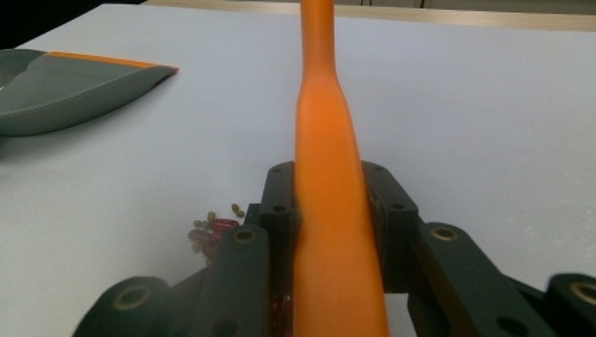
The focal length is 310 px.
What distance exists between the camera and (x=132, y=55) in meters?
0.337

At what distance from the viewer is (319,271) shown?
2.84 inches

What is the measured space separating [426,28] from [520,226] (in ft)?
0.796

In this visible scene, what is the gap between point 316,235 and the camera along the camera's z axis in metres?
0.079

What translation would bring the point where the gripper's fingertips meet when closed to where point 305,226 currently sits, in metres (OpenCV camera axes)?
(-0.007, 0.009, -0.031)

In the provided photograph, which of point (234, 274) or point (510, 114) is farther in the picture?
point (510, 114)

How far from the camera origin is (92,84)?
0.958 feet

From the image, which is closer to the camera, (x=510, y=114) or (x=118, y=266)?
(x=118, y=266)

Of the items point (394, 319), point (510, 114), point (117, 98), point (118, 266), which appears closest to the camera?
point (394, 319)

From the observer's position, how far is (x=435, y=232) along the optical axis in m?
0.070

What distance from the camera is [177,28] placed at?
378mm

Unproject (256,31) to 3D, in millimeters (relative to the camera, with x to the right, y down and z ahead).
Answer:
(-47, -157, 351)

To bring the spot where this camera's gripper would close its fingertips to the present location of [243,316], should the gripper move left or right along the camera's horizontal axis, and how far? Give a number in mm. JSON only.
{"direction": "left", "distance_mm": 17}

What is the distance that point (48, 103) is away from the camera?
0.221 meters

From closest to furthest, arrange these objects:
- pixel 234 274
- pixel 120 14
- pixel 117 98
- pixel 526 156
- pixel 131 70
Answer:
pixel 234 274, pixel 526 156, pixel 117 98, pixel 131 70, pixel 120 14

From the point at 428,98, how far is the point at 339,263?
20.2 cm

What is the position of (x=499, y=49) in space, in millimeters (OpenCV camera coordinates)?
(186, -109, 278)

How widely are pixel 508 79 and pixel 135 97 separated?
31.5 centimetres

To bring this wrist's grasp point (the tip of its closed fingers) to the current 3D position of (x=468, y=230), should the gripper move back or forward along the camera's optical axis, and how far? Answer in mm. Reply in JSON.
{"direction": "forward", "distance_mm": 43}

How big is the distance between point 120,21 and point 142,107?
0.780 ft

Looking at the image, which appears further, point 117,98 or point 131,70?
point 131,70

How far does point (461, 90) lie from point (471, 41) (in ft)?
0.298

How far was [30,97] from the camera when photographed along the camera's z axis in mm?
286

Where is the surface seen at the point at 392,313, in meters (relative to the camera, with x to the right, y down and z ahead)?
(0.038, 0.058, 0.121)

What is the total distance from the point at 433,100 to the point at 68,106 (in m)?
0.279

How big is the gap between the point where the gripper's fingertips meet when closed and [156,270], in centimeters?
10.2

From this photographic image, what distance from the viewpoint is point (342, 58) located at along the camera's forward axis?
0.955ft
